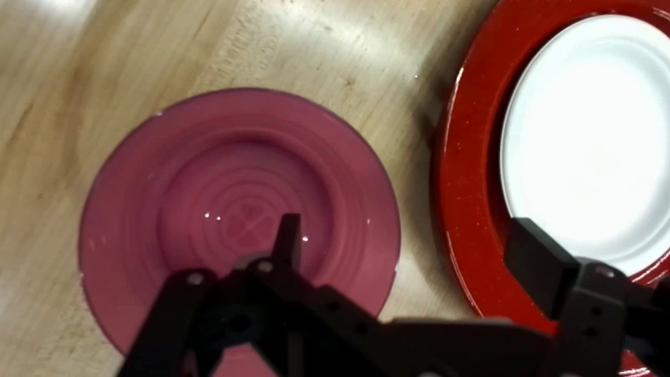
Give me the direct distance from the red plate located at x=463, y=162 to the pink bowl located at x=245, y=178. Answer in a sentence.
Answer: That's roughly 108 millimeters.
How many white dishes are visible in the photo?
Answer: One white dish.
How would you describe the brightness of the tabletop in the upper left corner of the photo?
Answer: The tabletop there is brightly lit, with glare reflecting off its surface.
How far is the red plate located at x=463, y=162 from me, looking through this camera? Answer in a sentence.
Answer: Its depth is about 192 millimeters.
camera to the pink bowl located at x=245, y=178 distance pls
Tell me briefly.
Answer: Around 185 millimeters.
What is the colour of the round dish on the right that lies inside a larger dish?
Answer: The round dish is white.
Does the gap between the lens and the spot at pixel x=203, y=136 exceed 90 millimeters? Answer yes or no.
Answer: Yes.
